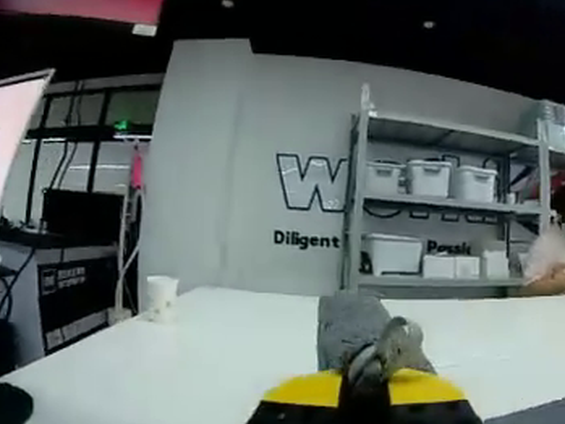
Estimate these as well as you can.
- How far does the spot at (x=437, y=201) lie from the point of view of this shot, in centimeters?
- 211 cm
- What's the spatial distance between the spot at (x=429, y=295) and the spot at (x=431, y=191), in centimeters?
- 97 cm
- Can you tell how far the spot at (x=431, y=191) is from the camera, in centimeters?
- 216 cm
- Distance of the spot at (x=263, y=225) from the lens, in centimeters?
- 280 cm
- I'd like the distance from the camera to the spot at (x=143, y=183). (in centimeters)
- 269 cm
